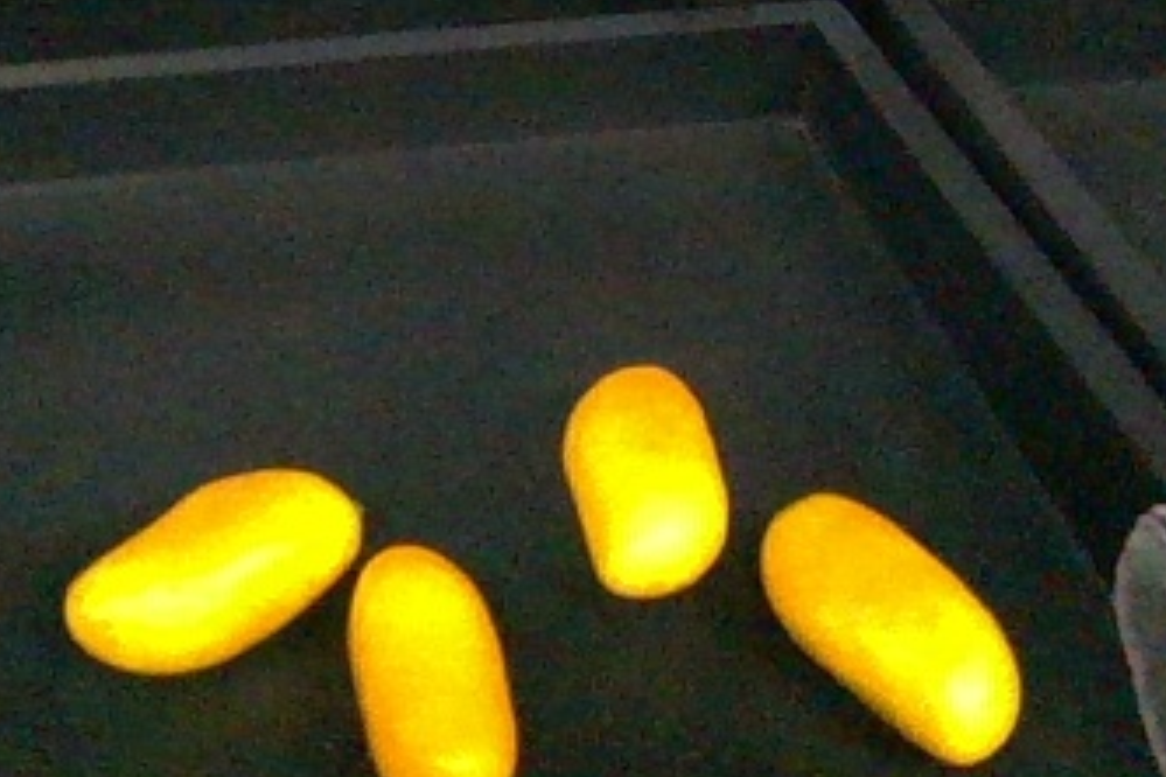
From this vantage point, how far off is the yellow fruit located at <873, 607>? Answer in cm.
52.4 centimeters
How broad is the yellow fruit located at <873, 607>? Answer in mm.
59 millimeters
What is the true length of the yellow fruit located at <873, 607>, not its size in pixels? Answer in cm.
11.8 centimeters
